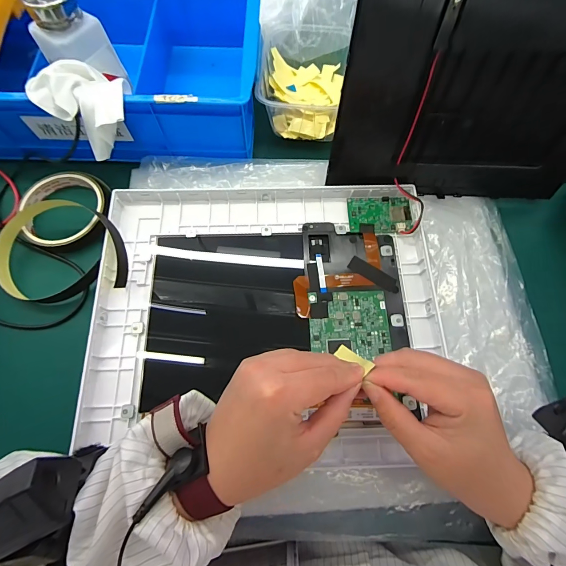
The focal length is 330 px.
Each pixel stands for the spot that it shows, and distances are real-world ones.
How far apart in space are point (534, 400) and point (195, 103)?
0.395 meters

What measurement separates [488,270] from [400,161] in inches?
5.30

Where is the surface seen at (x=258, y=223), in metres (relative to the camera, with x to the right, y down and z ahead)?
(-0.025, -0.061, 0.335)

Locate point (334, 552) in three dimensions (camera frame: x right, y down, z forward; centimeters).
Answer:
(4.3, 22.4, 27.4)

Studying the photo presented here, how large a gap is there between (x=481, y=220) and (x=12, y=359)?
476mm

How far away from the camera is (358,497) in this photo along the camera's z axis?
258 millimetres

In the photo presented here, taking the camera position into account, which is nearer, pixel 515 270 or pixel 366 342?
pixel 366 342

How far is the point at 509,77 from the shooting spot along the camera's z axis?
0.261 meters

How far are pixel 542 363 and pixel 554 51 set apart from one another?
0.824ft

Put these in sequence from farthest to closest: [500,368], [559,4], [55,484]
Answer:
[500,368]
[559,4]
[55,484]

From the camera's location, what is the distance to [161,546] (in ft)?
0.535

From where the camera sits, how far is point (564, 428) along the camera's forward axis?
21.8cm

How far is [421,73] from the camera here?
9.99 inches

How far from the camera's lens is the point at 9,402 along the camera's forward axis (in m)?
0.298

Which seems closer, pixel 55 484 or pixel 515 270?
pixel 55 484

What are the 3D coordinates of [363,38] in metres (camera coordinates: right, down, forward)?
(0.056, -0.172, 0.231)

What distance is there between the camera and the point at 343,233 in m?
0.329

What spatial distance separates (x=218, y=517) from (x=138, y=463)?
0.208ft

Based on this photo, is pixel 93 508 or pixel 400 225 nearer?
pixel 93 508

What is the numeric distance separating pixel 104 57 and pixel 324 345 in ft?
1.117

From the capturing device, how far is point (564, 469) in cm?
19.3

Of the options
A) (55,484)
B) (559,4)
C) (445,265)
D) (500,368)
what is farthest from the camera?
(445,265)

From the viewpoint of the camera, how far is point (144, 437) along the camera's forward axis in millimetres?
194
